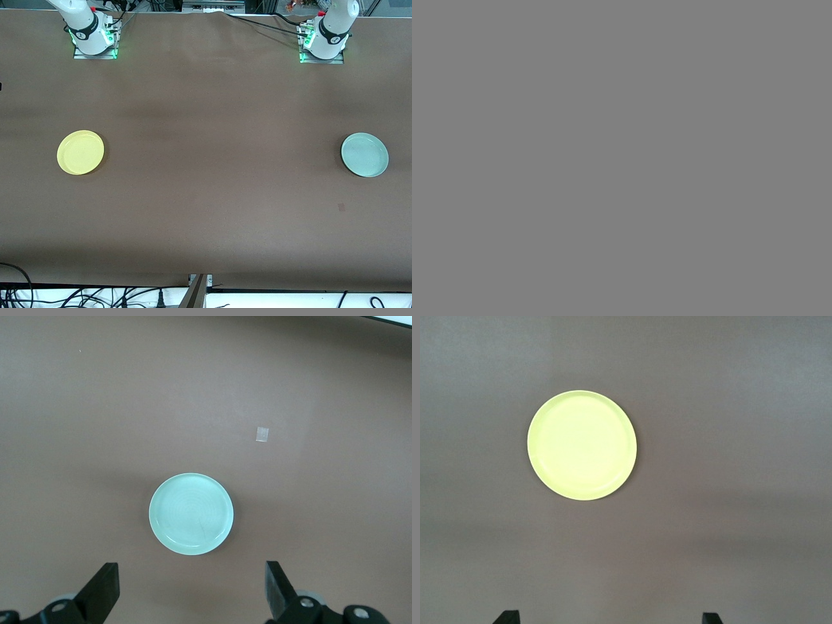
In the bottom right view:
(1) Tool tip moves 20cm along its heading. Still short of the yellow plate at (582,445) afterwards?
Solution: Yep
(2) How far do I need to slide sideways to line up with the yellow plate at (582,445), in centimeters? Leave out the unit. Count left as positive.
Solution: 7.5
